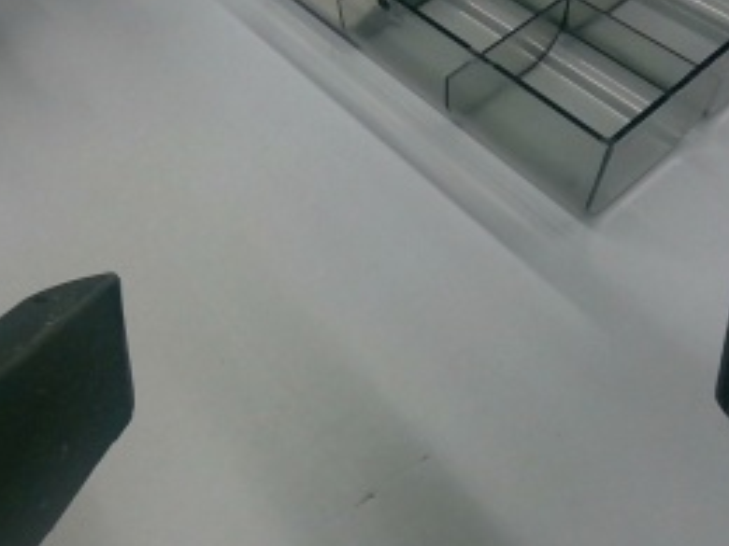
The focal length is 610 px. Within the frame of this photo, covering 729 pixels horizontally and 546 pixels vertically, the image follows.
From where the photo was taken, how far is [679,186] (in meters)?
0.199

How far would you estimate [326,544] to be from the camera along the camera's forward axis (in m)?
0.159

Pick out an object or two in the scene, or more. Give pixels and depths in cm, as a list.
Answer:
- box [559,49]: 23.0 cm

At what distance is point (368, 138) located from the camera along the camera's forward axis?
0.223 metres

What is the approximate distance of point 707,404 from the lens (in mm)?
166

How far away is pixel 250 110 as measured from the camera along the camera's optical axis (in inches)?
9.32

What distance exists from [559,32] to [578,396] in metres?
0.138

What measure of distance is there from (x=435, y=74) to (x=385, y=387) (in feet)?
0.350

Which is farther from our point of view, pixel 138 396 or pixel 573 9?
pixel 573 9

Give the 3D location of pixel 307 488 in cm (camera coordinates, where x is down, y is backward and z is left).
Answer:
(5.8, -16.6, 1.6)

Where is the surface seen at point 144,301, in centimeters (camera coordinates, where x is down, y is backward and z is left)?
(0.9, -20.0, 7.2)

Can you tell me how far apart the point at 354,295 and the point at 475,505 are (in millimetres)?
71

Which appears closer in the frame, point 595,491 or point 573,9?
point 595,491

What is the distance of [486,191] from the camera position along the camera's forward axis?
0.675ft

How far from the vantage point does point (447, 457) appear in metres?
0.166

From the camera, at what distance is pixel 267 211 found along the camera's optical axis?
212 mm

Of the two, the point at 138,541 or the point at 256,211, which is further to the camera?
the point at 256,211

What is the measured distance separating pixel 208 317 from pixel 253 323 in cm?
1.5
